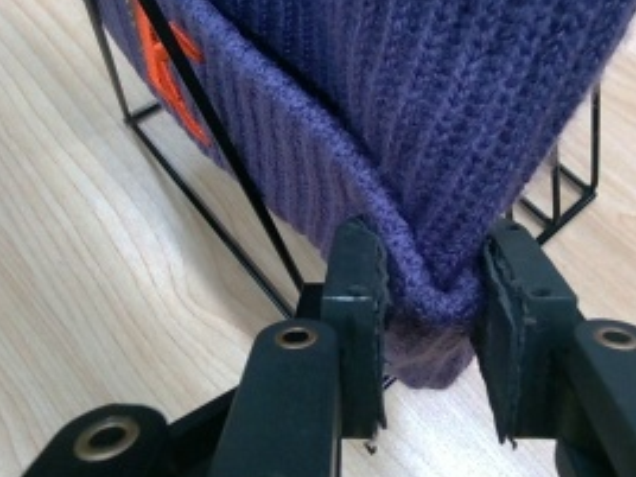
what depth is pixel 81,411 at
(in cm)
About 21.9 cm.
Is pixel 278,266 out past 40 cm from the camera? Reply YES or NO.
NO
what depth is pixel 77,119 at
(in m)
Somewhere near 0.286 m.
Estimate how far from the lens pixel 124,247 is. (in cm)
The depth is 25.0 cm.
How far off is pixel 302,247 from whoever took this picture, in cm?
24.4 cm from the camera.
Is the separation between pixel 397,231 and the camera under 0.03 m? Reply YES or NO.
NO
